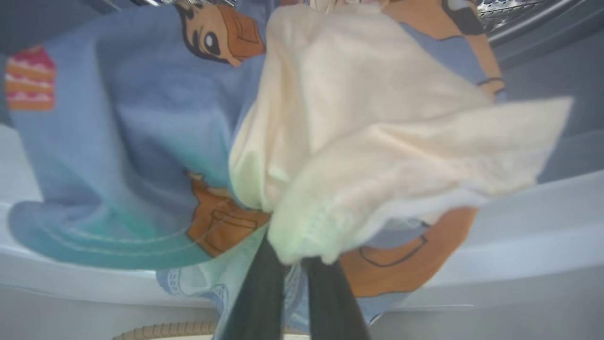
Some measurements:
Input: Distance of the surface at (413,318) from the lens?
A) 63.1 centimeters
B) 32.1 centimeters
Output: B)
Input: Find the distance between the surface at (412,317) and the camera.
A) 32.2 centimeters
B) 17.0 centimeters
C) 61.0 centimeters
Output: A)
Input: Distance from the surface at (412,317) to the surface at (413,318)?
Output: 0.2 centimeters
